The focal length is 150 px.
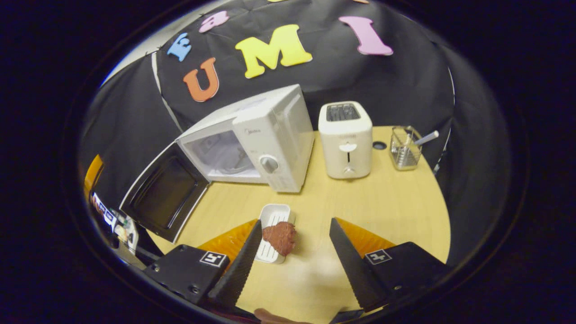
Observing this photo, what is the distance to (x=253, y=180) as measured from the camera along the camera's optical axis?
42.2 cm

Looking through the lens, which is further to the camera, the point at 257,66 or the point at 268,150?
the point at 257,66

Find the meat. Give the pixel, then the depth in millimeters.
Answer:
(280, 237), 198 millimeters

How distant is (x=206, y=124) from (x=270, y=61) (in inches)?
18.26

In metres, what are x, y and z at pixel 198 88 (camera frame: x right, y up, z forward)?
(-0.542, 0.518, 0.607)

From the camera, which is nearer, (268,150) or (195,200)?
(268,150)

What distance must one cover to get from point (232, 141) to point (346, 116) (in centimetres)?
51.6

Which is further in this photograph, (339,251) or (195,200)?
(195,200)

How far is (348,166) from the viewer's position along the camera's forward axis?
33.4cm

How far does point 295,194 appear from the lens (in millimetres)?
373

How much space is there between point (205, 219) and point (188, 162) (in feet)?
0.787

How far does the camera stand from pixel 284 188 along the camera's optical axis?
1.164ft

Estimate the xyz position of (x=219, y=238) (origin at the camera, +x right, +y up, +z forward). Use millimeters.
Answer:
(-56, -67, 92)

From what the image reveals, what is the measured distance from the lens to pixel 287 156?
0.297 metres

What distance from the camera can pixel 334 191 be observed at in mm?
348

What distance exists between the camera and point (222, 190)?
0.468m

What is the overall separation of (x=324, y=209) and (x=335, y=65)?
2.050 ft

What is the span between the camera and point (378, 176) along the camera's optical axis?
338 mm
